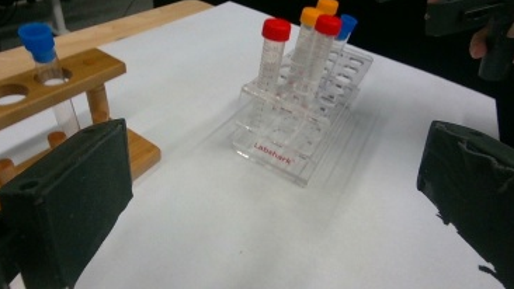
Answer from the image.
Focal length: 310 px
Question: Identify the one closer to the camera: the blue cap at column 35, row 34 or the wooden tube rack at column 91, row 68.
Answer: It looks like the blue cap is nearer.

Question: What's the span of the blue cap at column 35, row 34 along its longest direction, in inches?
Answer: around 0.9 in

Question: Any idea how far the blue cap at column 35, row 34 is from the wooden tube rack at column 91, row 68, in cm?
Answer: I'd say 4.7 cm.

